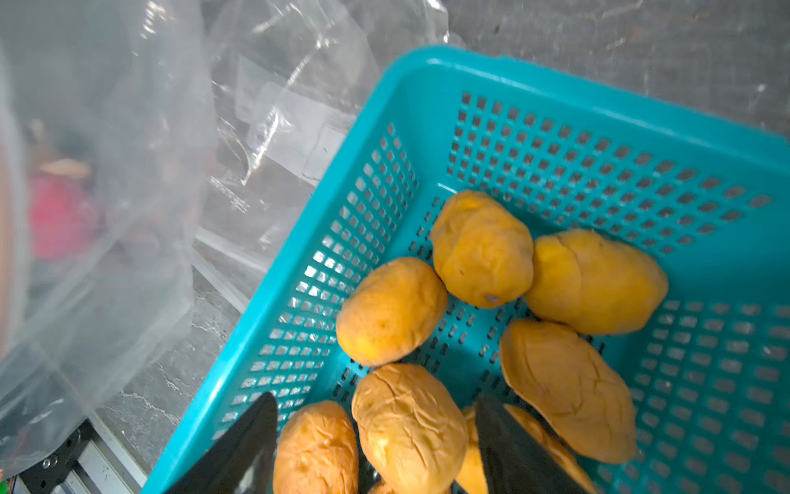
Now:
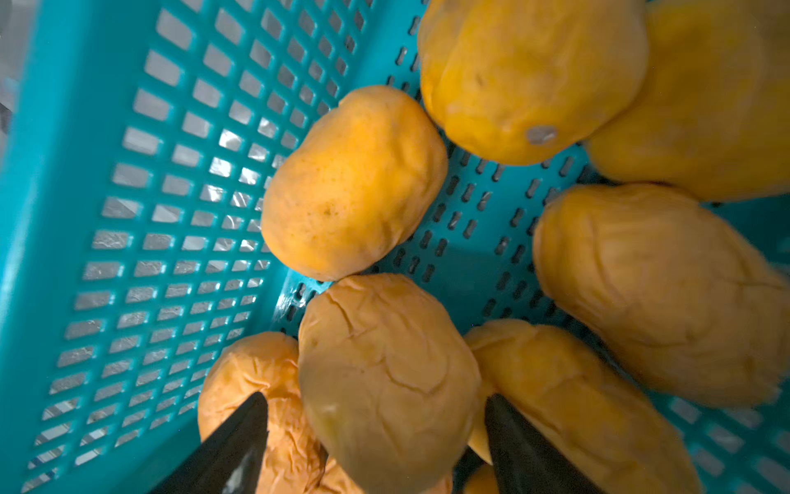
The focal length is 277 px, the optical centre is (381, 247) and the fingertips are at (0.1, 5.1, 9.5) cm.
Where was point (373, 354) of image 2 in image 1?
[407, 410]
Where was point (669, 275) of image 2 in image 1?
[560, 374]
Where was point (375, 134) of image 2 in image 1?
[410, 287]
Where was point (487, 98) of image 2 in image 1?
[466, 280]
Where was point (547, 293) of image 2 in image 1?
[508, 383]
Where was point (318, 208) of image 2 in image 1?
[378, 323]
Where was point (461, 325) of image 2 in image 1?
[457, 402]
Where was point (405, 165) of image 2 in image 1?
[425, 302]
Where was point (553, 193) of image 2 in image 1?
[512, 319]
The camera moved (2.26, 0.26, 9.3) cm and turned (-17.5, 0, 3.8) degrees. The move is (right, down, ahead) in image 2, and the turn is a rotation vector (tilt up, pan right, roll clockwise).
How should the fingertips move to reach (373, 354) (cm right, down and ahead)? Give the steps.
Same point in image 1: (407, 410)
Lens distortion: small, but non-square pixels can throw off triangulation
Depth: about 8.9 cm
Right of the camera: about -0.3 cm
Down from the camera: about 3.2 cm
From the fingertips = (right, down, depth) - fingertips = (-0.3, 3.2, 8.9) - (0.1, 5.1, 9.5) = (-0.4, -1.9, -0.6) cm
Between the fingers? no
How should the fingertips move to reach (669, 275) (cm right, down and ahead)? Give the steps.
Same point in image 1: (560, 374)
Lens distortion: small
Without the rotation = (560, 374) rotated by (17.5, 0, -3.8) degrees = (551, 271)
Parallax in x = 551 - 669 = -118 px
Pixels from centre = 551 - 381 = 170 px
Depth = (focal length * move right - pixels from centre * move ahead) / parallax = (277 * 2.26 - 170 * 9.3) / (-118) = (626.02 - 1581) / (-118) = -954.98 / (-118) = 8.1 cm
Right of the camera = (x - centre x) * depth / focal length = (669 - 381) * 8.1 / 277 = 8.4 cm
Down from the camera = (y - centre y) * depth / focal length = (275 - 247) * 8.1 / 277 = 0.8 cm
From the fingertips = (right, down, depth) - fingertips = (8.4, 0.8, 8.1) - (0.1, 5.1, 9.5) = (8.3, -4.3, -1.4) cm
Between the fingers? no
